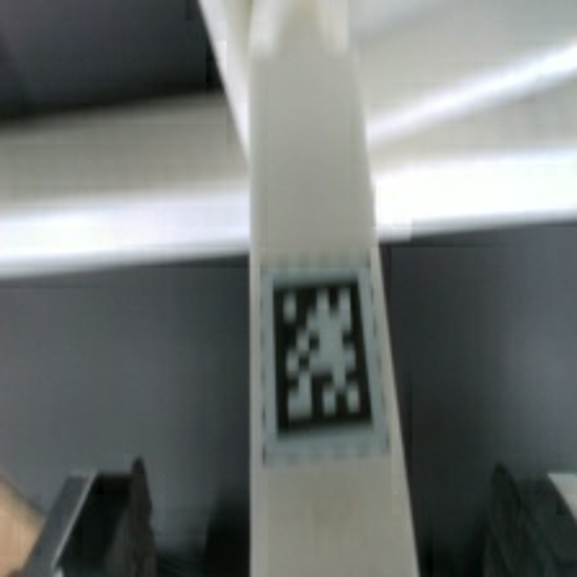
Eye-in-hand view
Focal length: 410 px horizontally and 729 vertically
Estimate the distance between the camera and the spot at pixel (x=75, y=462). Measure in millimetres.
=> 369 mm
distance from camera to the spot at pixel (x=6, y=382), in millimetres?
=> 307 mm
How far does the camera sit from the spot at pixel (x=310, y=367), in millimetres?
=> 86 mm
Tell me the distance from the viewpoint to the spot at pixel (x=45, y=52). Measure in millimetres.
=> 171 mm
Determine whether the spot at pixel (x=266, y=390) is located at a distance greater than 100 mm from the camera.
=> No
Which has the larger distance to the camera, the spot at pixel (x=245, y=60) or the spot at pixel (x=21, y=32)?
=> The spot at pixel (x=21, y=32)
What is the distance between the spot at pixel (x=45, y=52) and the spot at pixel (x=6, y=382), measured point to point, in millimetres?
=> 201 mm
